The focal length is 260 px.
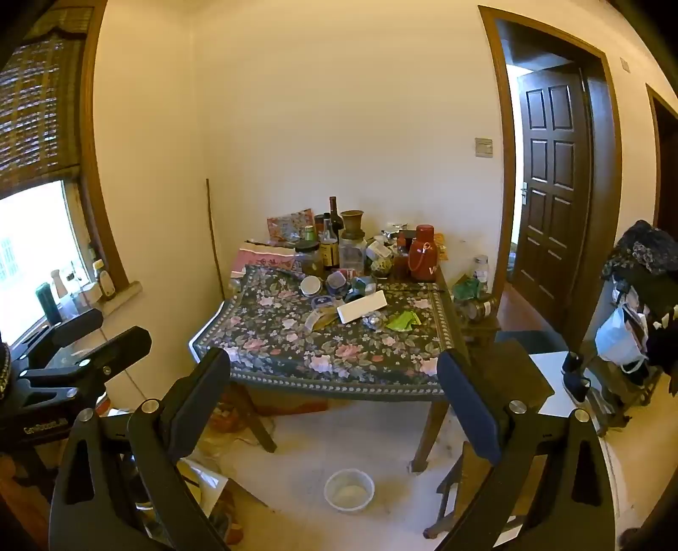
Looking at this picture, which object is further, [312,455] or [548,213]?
[548,213]

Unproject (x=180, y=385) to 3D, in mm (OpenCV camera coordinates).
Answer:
(-55, 38, 77)

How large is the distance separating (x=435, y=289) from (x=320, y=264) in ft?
1.47

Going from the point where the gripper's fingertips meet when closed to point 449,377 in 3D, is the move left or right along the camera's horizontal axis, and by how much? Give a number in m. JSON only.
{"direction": "right", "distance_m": 0.049}

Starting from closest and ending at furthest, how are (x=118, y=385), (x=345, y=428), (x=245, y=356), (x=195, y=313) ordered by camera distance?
(x=245, y=356)
(x=118, y=385)
(x=345, y=428)
(x=195, y=313)

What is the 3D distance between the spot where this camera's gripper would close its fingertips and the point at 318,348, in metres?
0.54

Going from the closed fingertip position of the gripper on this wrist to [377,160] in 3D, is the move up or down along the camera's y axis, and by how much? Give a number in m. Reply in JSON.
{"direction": "up", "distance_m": 0.562}

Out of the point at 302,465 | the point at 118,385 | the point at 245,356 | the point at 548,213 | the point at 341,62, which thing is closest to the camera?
the point at 245,356

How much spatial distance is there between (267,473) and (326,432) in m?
0.36

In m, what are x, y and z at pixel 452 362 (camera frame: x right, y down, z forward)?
(0.050, 0.034, 0.096)

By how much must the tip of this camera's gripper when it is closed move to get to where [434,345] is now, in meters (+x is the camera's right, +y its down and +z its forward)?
(0.253, 0.125, 0.471)

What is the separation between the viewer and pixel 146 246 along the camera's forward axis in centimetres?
93.6

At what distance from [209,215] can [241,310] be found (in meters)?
0.78

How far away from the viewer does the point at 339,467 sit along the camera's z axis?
3.110 ft

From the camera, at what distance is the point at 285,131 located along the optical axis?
1.07 metres

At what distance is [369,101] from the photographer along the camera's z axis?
92.7 cm

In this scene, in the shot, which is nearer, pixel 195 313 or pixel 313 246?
pixel 313 246

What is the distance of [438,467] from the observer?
34.03 inches

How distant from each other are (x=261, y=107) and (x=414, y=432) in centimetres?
173.6

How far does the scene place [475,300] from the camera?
3.359ft

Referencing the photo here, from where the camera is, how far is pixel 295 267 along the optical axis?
1.01 meters

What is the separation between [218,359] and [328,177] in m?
1.16

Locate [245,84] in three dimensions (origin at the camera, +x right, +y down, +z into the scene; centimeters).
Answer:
(-42.5, -97.3, 97.4)

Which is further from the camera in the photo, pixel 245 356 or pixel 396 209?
pixel 396 209

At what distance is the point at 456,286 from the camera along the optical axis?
42.77 inches

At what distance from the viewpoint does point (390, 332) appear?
26.51 inches

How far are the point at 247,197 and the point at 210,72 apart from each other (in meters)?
0.78
